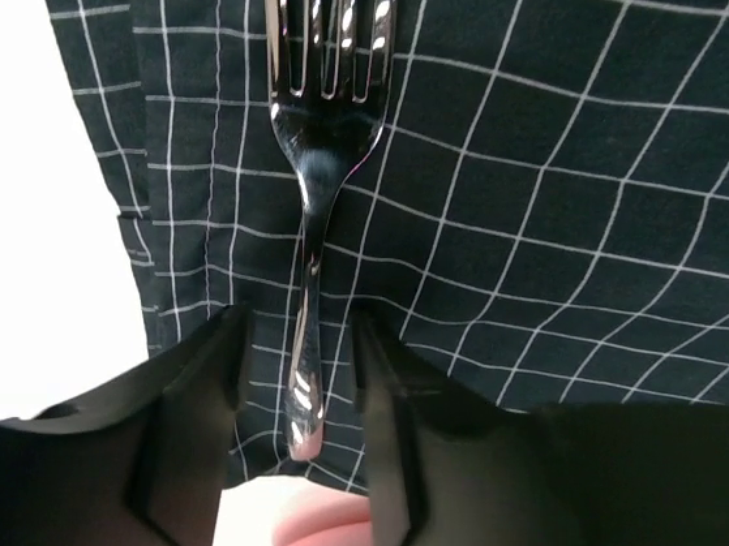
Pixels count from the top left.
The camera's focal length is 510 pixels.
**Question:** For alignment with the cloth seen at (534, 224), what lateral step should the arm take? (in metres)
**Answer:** 0.055 metres right

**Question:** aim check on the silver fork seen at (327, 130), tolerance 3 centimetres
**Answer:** no

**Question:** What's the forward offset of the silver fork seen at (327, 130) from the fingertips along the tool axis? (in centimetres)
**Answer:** approx. 1.1 centimetres

